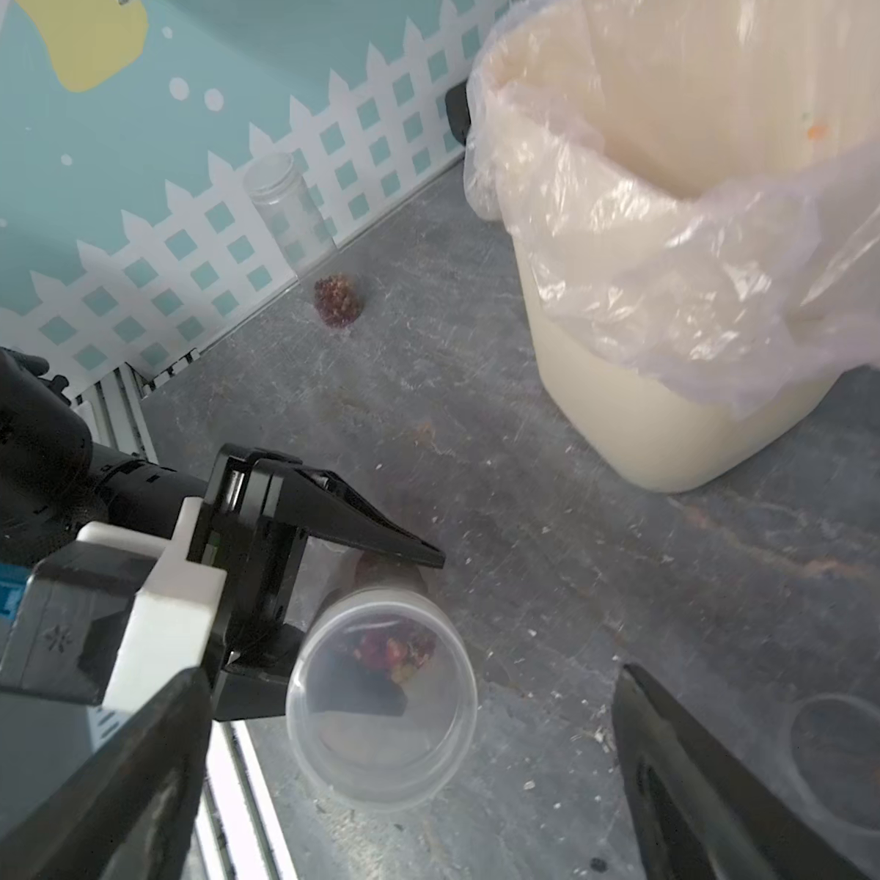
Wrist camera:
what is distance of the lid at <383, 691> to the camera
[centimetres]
About 13.8 centimetres from the camera.
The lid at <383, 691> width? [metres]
Maybe 0.053 metres.
